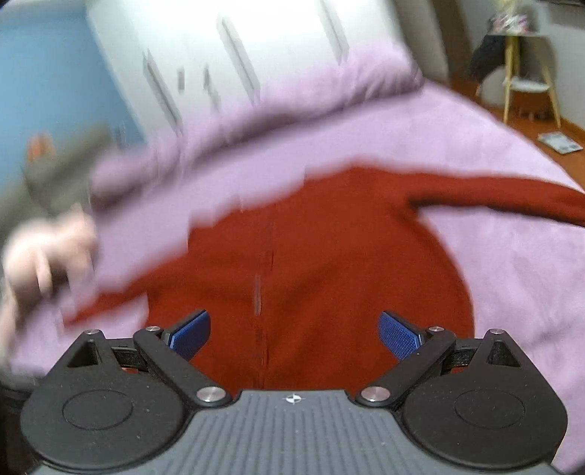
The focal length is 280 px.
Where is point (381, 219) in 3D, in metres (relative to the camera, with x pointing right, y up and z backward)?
(0.128, 0.027, -0.389)

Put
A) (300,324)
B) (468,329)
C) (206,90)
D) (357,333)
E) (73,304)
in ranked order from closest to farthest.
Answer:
(468,329) < (357,333) < (300,324) < (73,304) < (206,90)

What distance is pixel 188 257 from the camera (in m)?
0.504

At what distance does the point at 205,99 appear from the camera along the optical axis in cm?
213.3

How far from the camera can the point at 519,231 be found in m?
0.266

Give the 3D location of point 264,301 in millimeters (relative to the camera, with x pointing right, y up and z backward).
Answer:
(-35, -80, -343)

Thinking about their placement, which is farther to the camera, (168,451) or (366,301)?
(366,301)

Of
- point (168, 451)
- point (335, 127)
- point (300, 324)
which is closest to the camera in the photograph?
point (168, 451)

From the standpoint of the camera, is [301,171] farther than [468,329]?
Yes

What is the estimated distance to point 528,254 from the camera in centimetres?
23.7

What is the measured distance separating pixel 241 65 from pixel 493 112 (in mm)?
2055

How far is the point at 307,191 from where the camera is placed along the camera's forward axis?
0.543 metres

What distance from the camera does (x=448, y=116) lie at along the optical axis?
1.982 feet

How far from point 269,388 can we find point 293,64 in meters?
2.268

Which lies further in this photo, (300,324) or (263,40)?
(263,40)

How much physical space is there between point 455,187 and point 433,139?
9.04 inches

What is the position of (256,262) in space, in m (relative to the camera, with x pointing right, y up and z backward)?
(-0.054, -0.037, -0.417)

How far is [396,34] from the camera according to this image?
1.641 m

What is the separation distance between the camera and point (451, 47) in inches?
95.77

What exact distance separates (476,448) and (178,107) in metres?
2.699

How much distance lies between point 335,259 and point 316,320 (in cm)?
8.9

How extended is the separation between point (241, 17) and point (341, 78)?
149.6 cm

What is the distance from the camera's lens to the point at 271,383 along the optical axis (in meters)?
0.263
